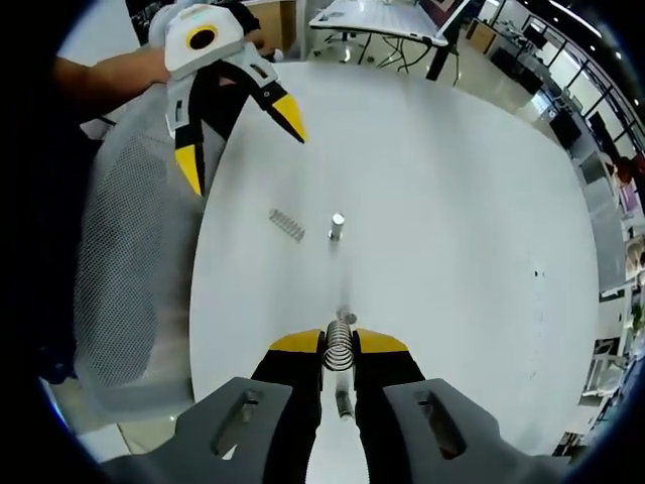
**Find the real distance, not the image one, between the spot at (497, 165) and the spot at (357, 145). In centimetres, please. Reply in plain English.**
The distance from the spot at (497, 165) to the spot at (357, 145) is 31.1cm.

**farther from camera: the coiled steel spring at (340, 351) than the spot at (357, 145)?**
no

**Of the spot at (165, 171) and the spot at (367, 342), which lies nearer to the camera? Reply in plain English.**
Of the spot at (165, 171) and the spot at (367, 342), the lower depth value goes to the spot at (367, 342).

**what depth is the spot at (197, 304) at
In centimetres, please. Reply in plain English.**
By my estimate, the spot at (197, 304) is 23.5cm from the camera.

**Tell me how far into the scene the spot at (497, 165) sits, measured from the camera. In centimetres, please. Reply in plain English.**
The estimated depth of the spot at (497, 165) from the camera is 33.2cm.

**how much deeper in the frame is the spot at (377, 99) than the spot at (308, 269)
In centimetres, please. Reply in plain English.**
The distance from the camera to the spot at (377, 99) exceeds that to the spot at (308, 269) by 10.1cm.

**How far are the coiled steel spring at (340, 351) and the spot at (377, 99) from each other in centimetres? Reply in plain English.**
Measured point to point, the coiled steel spring at (340, 351) and the spot at (377, 99) are 43.4cm apart.

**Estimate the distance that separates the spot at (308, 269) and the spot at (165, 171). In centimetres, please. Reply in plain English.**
The Euclidean distance from the spot at (308, 269) to the spot at (165, 171) measures 25.1cm.

